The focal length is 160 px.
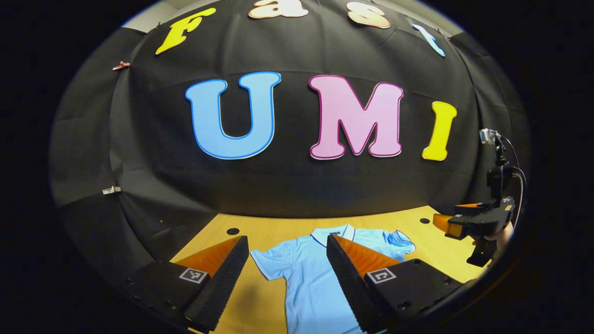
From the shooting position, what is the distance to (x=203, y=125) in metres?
0.463

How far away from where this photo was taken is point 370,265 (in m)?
0.081

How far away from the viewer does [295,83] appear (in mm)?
444

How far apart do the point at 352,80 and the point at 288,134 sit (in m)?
0.298

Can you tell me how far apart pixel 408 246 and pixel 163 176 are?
0.999 metres

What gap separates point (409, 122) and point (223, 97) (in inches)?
25.70

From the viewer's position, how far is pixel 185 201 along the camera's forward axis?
58.1cm

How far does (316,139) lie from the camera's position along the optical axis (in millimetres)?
498

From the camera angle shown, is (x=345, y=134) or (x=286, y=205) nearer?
(x=345, y=134)

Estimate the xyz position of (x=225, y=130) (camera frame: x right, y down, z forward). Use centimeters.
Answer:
(-22.7, -13.4, 47.6)

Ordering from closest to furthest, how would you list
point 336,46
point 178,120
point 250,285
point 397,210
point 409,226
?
point 250,285, point 336,46, point 178,120, point 409,226, point 397,210

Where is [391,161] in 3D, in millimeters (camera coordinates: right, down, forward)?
(346, -20, 531)

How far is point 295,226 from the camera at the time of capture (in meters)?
0.608

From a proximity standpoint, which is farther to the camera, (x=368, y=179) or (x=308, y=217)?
(x=308, y=217)

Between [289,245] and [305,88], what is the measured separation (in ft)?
1.922

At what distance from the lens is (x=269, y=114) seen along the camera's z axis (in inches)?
18.31

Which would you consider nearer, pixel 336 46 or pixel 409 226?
pixel 336 46

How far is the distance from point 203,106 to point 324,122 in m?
0.399

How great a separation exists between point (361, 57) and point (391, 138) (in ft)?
1.118

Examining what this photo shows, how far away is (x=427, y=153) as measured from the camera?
511 millimetres

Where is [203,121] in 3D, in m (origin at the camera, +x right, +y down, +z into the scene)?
(-0.309, -0.171, 0.459)

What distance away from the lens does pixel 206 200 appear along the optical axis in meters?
0.614

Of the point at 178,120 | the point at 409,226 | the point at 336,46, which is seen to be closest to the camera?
the point at 336,46
